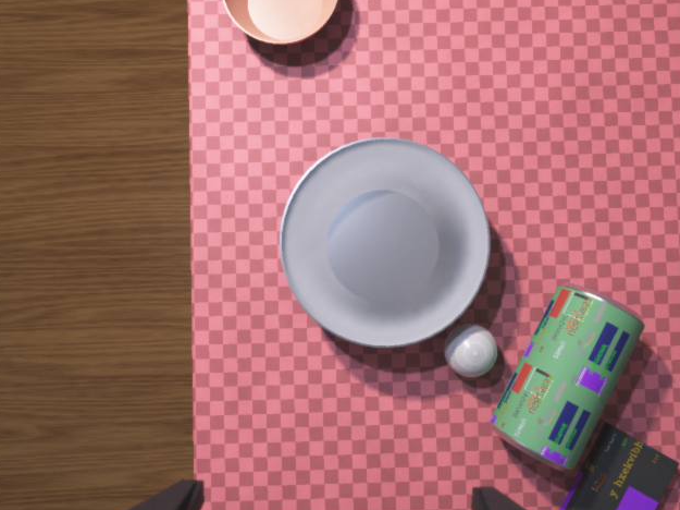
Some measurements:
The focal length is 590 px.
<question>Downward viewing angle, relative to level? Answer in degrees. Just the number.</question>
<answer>86</answer>
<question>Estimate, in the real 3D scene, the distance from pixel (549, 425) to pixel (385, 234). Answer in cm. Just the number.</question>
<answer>18.3</answer>
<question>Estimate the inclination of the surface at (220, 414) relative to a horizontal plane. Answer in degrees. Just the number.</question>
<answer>0</answer>
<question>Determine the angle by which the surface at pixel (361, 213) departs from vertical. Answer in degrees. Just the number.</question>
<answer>90</answer>
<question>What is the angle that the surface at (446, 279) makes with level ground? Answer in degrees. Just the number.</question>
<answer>47</answer>
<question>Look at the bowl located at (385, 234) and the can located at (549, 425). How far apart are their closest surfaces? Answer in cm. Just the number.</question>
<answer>5.7</answer>
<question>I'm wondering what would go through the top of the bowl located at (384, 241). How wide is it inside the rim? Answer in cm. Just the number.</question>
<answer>14.7</answer>
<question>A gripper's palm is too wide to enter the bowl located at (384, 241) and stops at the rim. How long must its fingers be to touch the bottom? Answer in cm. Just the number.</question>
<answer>4.7</answer>
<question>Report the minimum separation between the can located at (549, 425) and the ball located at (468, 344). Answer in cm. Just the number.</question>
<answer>1.6</answer>
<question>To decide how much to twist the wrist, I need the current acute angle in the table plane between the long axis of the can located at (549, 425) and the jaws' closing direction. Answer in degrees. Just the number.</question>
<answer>64</answer>
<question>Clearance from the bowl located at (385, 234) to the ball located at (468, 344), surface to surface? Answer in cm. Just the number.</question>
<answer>1.7</answer>
